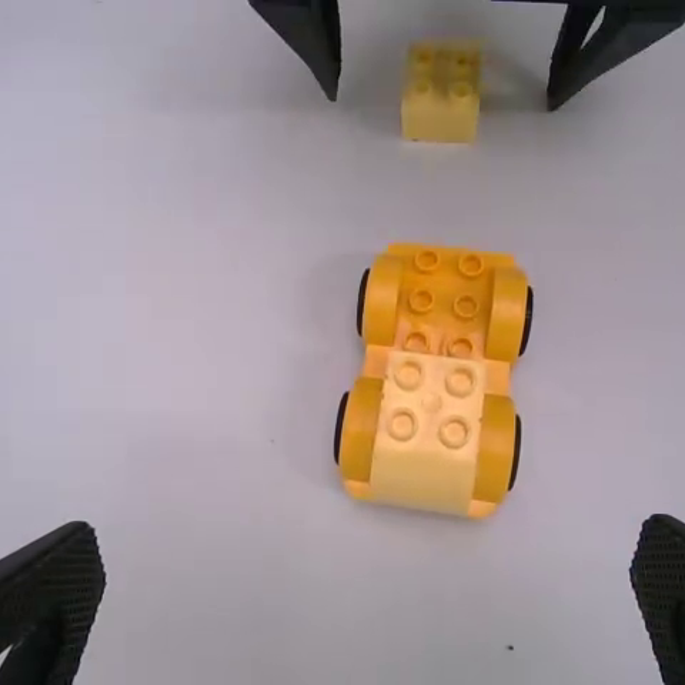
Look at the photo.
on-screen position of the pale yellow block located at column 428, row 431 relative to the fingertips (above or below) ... above
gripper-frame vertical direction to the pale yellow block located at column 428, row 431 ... down
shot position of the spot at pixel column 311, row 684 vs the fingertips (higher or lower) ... lower
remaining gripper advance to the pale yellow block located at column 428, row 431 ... 7.1 centimeters
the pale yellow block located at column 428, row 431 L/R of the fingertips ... right
